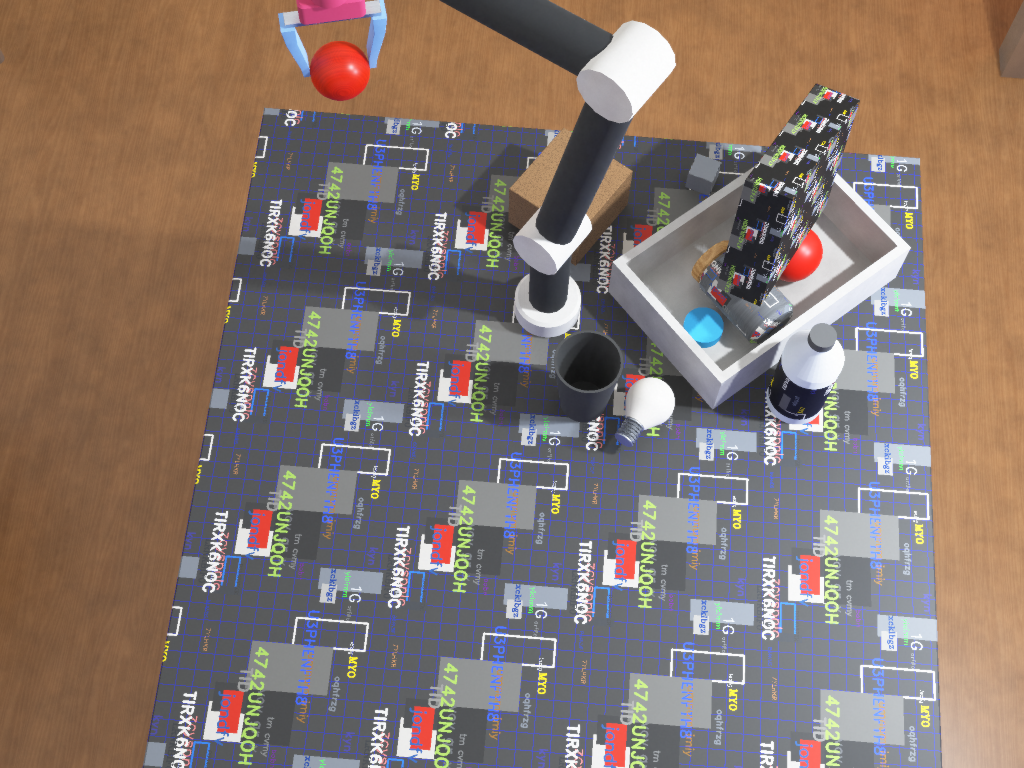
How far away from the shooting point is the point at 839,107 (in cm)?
169.9

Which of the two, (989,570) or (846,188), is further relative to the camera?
(989,570)

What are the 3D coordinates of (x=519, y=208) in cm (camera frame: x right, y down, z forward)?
(0.9, -21.7, 183.0)

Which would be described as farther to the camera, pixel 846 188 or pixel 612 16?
pixel 612 16

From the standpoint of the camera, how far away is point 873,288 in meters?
1.823

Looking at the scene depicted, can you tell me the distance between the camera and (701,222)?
6.002 ft

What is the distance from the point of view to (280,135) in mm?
1929

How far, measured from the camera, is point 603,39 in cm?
131.4

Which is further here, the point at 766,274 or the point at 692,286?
the point at 692,286

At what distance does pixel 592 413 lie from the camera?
5.694ft

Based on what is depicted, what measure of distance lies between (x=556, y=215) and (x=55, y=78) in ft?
5.751

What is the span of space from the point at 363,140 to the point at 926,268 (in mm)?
1323

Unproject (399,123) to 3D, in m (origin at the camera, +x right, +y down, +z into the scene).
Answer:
(-0.147, -0.341, 1.939)

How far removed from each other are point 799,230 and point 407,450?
0.525 metres

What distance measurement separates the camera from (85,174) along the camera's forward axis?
9.431 ft

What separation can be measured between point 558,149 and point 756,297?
32.5cm

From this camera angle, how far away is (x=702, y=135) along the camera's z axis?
9.612 feet

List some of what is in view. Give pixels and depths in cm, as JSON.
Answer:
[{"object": "box", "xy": [786, 194], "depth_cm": 158.3}, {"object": "cap", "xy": [704, 326], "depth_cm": 180.0}]
